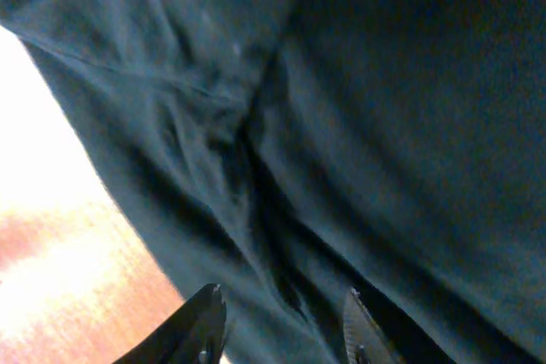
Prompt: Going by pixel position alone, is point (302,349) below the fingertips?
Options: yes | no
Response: yes

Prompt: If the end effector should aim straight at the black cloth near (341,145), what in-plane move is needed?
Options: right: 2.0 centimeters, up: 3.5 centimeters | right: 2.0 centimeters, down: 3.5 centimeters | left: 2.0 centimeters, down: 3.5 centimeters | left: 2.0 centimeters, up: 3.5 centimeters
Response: right: 2.0 centimeters, up: 3.5 centimeters

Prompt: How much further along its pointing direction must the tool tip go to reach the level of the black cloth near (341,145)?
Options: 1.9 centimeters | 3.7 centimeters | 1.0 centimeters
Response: 3.7 centimeters

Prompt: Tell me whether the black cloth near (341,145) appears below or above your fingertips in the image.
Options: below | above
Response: above

